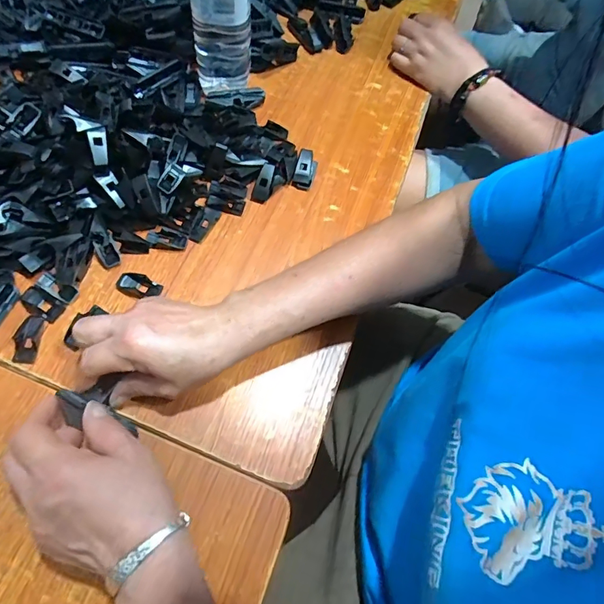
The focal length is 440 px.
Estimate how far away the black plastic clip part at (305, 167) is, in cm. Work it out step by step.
Edges: (310, 150), (298, 189)
Real size ≈ 4.6 cm
Apparent size = √((310 − 298)² + (189 − 150)²) = 41 px
Distance from the camera = focal length × real size / apparent size = 440 × 4.6 / 41 = 49.4 cm
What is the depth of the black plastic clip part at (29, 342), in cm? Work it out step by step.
Edges: (34, 315), (19, 364)
Real size ≈ 4.5 cm
Apparent size = √((34 − 19)² + (364 − 315)²) = 51 px
Distance from the camera = focal length × real size / apparent size = 440 × 4.5 / 51 = 38.8 cm
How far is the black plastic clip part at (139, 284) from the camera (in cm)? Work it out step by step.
Edges: (116, 281), (162, 291)
Real size ≈ 4.4 cm
Apparent size = √((162 − 116)² + (291 − 281)²) = 47 px
Distance from the camera = focal length × real size / apparent size = 440 × 4.4 / 47 = 41.2 cm
